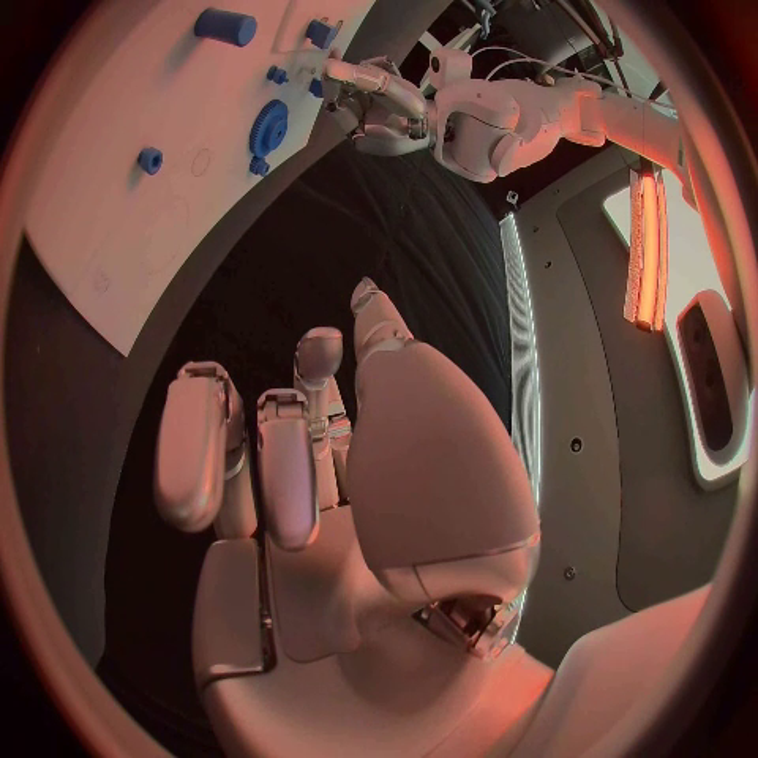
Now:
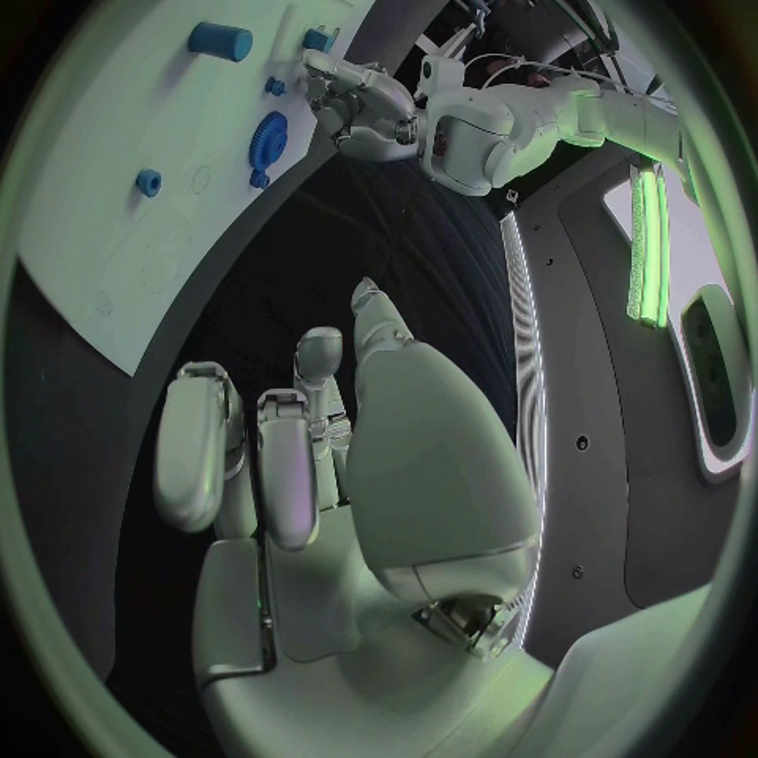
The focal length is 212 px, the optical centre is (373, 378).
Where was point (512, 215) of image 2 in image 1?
[512, 217]
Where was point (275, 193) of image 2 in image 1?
[274, 181]
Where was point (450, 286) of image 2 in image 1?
[448, 284]
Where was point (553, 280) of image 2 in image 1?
[551, 283]
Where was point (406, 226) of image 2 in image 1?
[405, 223]
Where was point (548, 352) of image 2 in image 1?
[544, 355]
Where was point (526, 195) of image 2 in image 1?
[526, 197]
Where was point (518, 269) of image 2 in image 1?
[516, 271]
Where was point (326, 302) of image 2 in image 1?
[323, 295]
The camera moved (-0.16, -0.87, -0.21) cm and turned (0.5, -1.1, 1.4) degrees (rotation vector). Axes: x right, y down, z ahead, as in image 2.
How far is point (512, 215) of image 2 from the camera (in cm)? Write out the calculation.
Match in image 1: (512, 217)
Lens distortion: too large to triangulate
Estimated depth: about 214.5 cm
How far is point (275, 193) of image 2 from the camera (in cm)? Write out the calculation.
Match in image 1: (274, 181)
Lens distortion: too large to triangulate
Estimated depth: about 30.8 cm
